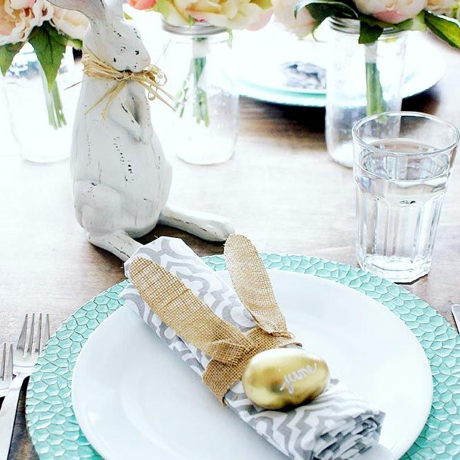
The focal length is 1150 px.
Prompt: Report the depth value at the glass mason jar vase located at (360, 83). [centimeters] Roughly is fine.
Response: 126 cm

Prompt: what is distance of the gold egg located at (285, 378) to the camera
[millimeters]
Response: 844 mm

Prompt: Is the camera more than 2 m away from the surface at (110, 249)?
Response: no

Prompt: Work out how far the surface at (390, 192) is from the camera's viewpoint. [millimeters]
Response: 1060 mm

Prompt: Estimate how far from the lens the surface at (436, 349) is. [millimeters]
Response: 952 mm

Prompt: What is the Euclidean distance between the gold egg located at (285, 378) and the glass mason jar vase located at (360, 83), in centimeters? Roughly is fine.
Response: 51 cm

